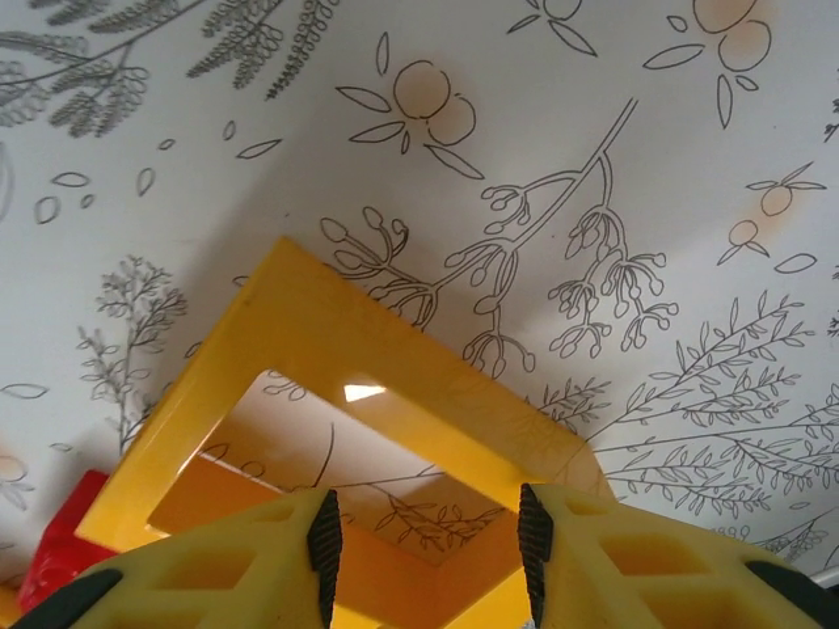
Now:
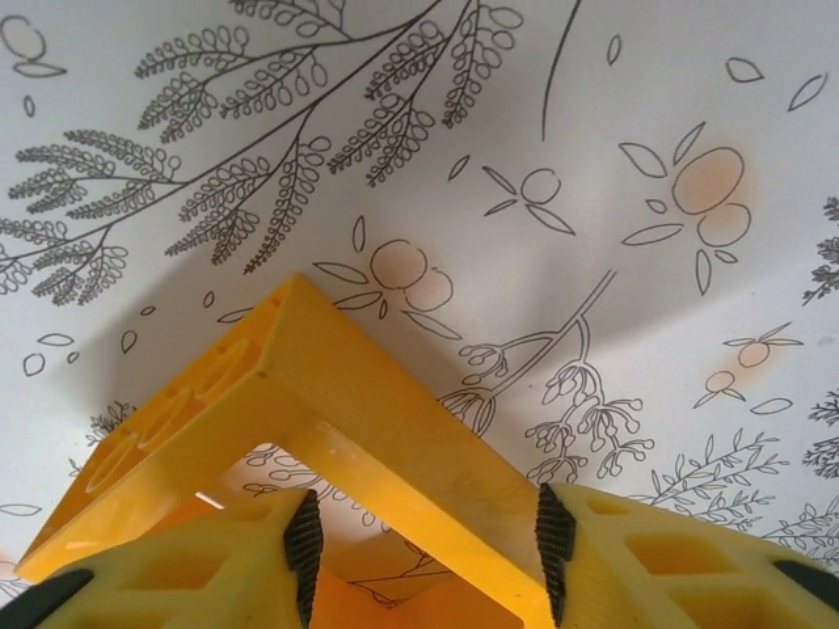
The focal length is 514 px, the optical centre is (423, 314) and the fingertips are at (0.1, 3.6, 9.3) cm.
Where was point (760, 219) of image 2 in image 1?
[781, 39]
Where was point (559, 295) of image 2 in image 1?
[581, 128]
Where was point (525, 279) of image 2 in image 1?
[547, 108]
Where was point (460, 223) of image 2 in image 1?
[484, 41]
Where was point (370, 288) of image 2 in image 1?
[393, 117]
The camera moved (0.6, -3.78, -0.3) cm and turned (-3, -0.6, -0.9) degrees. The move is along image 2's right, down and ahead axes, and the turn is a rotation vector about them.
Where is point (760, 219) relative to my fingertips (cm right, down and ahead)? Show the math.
Same point in image 1: (781, 39)
Lens distortion: small
With the camera's turn undone = (781, 39) rotated by (3, 0.6, 0.9) degrees = (805, 7)
Parallax in y = 7 − 219 = -212 px
Pixels from centre = 7 − 314 = -307 px
Depth = (focal length × move down − pixels from centre × move ahead) ÷ parallax = (514 × (-3.78) − (-307) × (-0.3)) ÷ (-212) = (-1942.92 − 92.1) ÷ (-212) = -2035.02 ÷ (-212) = 9.6 cm
Right of the camera = (x − centre x) × depth ÷ focal length = (760 − 423) × 9.6 ÷ 514 = 6.3 cm
Down from the camera = (y − centre y) × depth ÷ focal length = (219 − 314) × 9.6 ÷ 514 = -1.8 cm
Offset = (right, down, depth) − fingertips = (6.3, -1.8, 9.6) − (0.1, 3.6, 9.3) = (6.2, -5.4, 0.3) cm
Would closing now pinch that exact spot? no
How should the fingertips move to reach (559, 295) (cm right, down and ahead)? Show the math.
Same point in image 1: (581, 128)
Lens distortion: small
With the camera's turn undone = (581, 128) rotated by (3, 0.6, 0.9) degrees = (593, 99)
Parallax in y = 99 − 295 = -196 px
Pixels from centre = 99 − 314 = -215 px
Depth = (focal length × move down − pixels from centre × move ahead) ÷ parallax = (514 × (-3.78) − (-215) × (-0.3)) ÷ (-196) = (-1942.92 − 64.5) ÷ (-196) = -2007.42 ÷ (-196) = 10.2 cm
Right of the camera = (x − centre x) × depth ÷ focal length = (559 − 423) × 10.2 ÷ 514 = 2.7 cm
Down from the camera = (y − centre y) × depth ÷ focal length = (295 − 314) × 10.2 ÷ 514 = -0.4 cm
Offset = (right, down, depth) − fingertips = (2.7, -0.4, 10.2) − (0.1, 3.6, 9.3) = (2.6, -4.0, 0.9) cm
Would closing now pinch that exact spot? no
